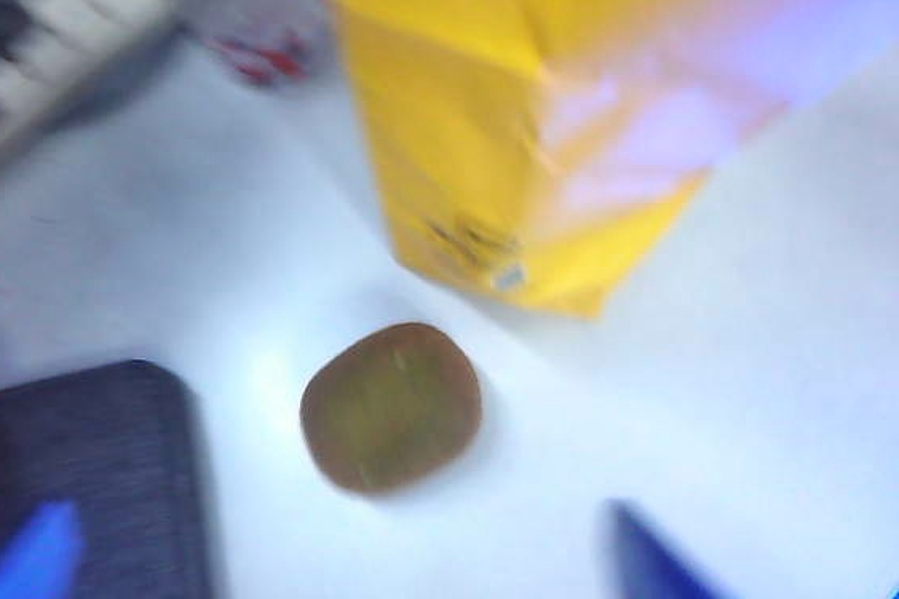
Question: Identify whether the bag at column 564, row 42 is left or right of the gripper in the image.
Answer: Right.

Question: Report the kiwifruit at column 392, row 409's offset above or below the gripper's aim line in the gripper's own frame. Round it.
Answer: Down by 12 cm.

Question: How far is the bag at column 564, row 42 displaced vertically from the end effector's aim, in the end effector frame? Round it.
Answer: Up by 4 cm.

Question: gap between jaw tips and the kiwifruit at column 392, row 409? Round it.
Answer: 18 cm.

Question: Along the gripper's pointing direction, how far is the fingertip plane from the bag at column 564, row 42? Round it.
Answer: 7 cm.

